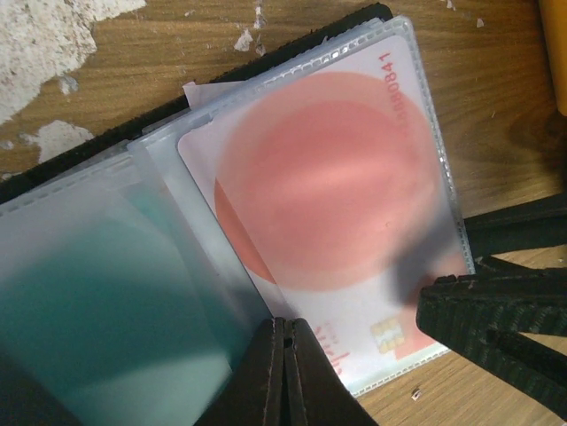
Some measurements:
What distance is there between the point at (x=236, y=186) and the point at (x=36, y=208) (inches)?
1.5 in
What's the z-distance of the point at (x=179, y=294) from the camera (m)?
0.079 m
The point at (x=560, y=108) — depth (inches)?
6.2 in
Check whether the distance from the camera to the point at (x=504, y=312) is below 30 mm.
nope
